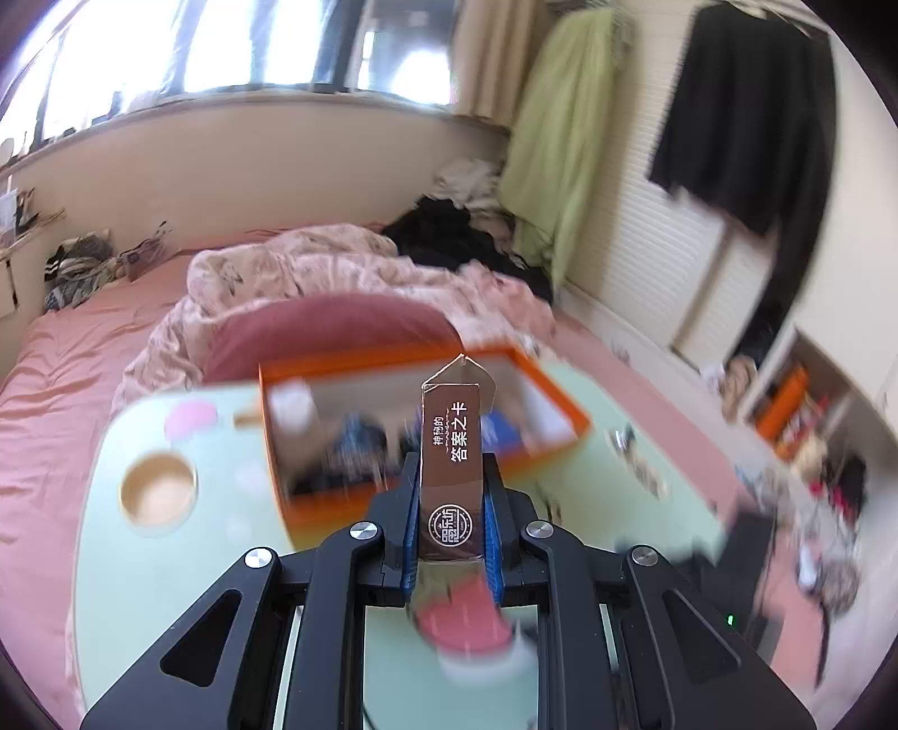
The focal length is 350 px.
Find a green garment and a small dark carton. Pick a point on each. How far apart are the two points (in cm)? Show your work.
Green garment: at (559, 127), depth ≈ 84.3 cm
Small dark carton: at (459, 393), depth ≈ 10.5 cm
Gap across the image ≈ 87.1 cm
Depth gap = 84.3 - 10.5 = 73.8 cm
Distance = sqrt(gap across the image^2 + depth gap^2) = sqrt(87.1^2 + 73.8^2) = 114.2 cm
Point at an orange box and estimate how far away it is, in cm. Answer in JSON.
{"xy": [379, 381], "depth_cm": 29.7}
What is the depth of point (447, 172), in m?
1.21
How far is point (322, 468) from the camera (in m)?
0.23
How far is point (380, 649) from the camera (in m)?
0.15
